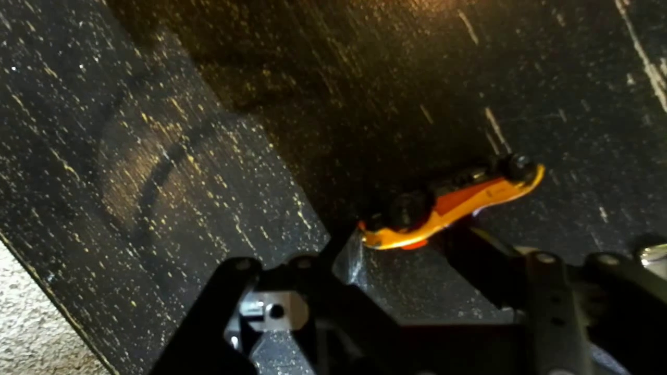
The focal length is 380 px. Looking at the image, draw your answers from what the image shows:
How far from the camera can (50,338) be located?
568mm

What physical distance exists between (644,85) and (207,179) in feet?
0.624

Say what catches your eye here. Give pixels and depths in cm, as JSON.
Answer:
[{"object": "small orange-and-yellow toy car", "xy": [469, 205], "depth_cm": 14.5}]

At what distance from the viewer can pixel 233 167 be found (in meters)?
0.156

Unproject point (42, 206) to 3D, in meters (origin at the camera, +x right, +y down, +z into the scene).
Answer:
(-0.117, 0.006, 0.153)

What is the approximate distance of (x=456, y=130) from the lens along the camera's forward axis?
162 mm

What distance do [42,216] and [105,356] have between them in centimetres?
6.4

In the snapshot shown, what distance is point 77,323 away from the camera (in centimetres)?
16.1

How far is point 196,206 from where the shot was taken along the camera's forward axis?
15.7cm

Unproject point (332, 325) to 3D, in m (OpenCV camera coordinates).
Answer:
(-0.001, 0.032, 0.091)

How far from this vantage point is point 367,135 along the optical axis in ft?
0.521

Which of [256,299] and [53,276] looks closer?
[256,299]

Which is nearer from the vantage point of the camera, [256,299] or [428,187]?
[256,299]

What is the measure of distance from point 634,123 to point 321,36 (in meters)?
0.141

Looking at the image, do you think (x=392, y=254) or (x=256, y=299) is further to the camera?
(x=392, y=254)

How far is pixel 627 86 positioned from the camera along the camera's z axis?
16.5cm

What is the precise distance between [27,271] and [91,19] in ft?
0.341

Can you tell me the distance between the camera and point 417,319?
0.172 m
